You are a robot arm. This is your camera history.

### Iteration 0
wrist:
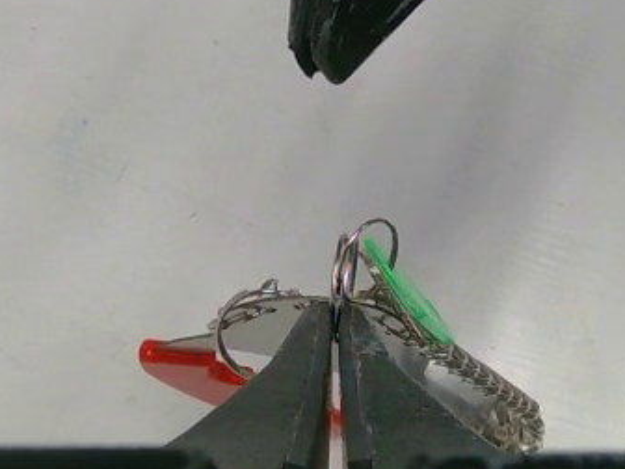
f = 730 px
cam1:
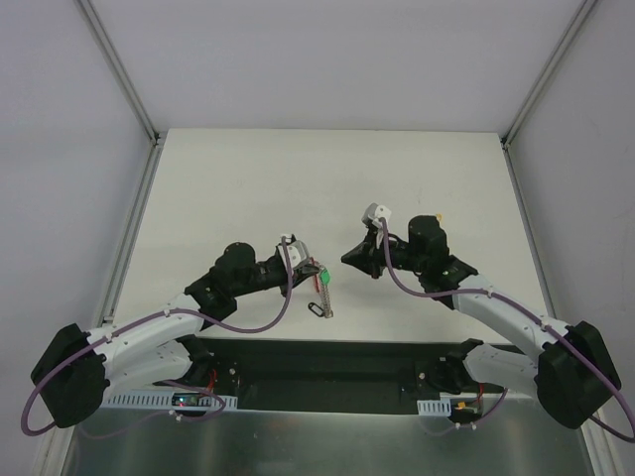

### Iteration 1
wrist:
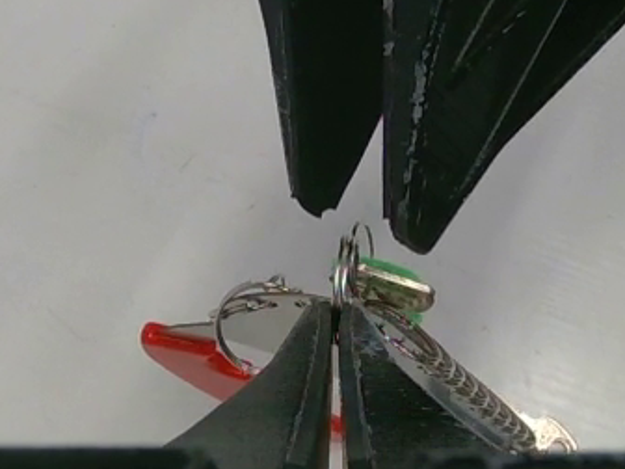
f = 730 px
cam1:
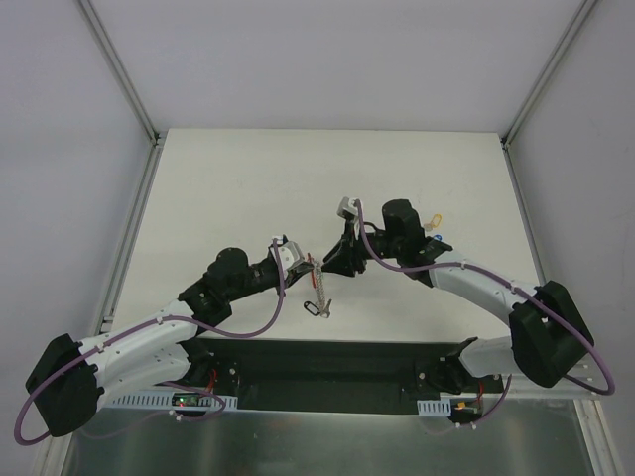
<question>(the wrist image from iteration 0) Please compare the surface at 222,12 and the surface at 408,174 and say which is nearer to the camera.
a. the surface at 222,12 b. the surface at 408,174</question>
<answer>b.</answer>
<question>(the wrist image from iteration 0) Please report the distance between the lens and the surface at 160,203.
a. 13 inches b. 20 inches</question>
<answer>a.</answer>
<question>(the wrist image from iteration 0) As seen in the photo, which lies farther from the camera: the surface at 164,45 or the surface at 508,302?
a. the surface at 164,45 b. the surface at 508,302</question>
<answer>a.</answer>
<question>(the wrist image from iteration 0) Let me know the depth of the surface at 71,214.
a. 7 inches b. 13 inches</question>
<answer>b.</answer>
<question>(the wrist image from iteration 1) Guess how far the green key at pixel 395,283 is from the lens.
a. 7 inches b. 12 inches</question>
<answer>a.</answer>
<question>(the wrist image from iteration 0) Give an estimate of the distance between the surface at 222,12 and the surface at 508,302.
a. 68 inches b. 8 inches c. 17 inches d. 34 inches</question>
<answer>b.</answer>
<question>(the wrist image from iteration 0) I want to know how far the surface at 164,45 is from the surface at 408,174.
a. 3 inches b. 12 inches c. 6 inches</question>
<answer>c.</answer>
